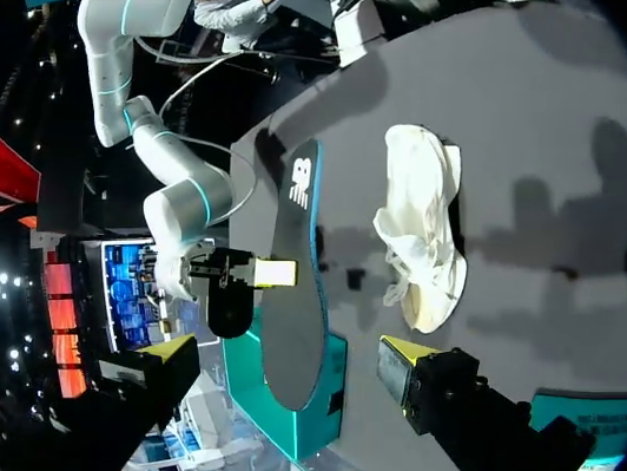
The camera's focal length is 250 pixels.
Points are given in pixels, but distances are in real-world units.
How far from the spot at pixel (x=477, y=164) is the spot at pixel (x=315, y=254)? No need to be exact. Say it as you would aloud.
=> Two hundred eighty-three millimetres.
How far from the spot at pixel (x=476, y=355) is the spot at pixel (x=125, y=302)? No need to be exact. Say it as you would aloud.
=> Six thousand two hundred eighty-six millimetres.
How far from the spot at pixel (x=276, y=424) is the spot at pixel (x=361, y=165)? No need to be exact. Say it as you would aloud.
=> Six hundred seventy-five millimetres.
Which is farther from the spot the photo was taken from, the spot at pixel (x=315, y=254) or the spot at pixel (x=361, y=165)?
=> The spot at pixel (x=361, y=165).
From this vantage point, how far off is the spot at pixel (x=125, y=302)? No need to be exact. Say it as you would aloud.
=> Four thousand three hundred ninety-nine millimetres.
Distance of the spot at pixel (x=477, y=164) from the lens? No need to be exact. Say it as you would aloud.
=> Two hundred ninety-seven millimetres.
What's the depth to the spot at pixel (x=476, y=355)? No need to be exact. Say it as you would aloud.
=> Two hundred eighty-five millimetres.
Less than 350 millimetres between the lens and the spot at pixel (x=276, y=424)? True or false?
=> False.
